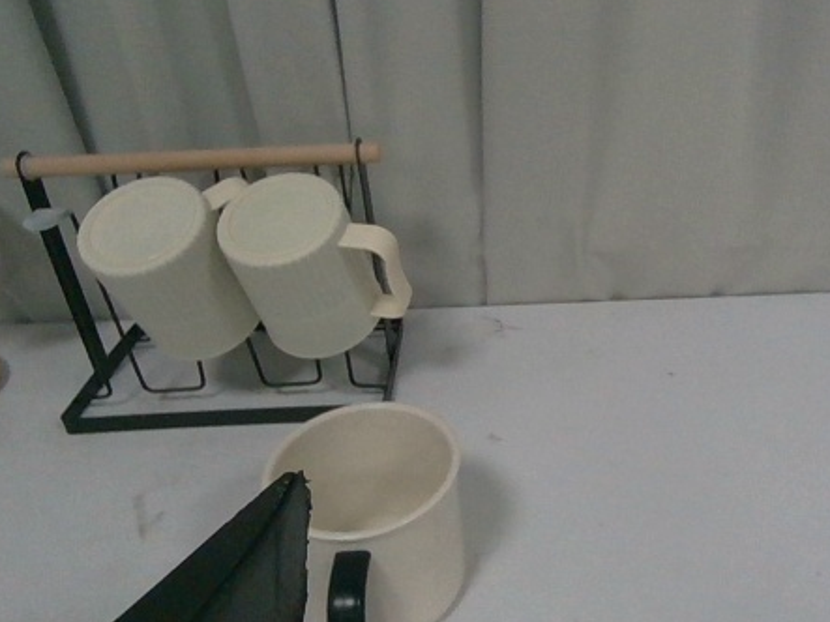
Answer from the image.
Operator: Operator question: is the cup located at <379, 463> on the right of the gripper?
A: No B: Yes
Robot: A
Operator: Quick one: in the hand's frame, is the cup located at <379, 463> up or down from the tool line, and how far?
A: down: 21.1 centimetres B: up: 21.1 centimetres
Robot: A
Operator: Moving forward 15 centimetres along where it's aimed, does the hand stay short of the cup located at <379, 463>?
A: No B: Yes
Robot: B
